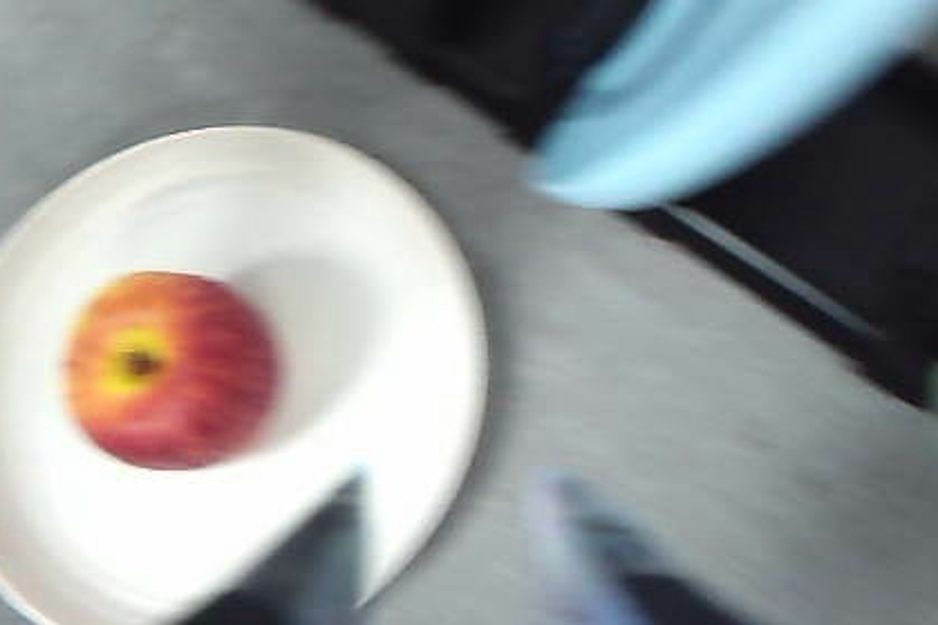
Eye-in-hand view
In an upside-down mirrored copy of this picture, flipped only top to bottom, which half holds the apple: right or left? left
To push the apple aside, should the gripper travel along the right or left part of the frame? left
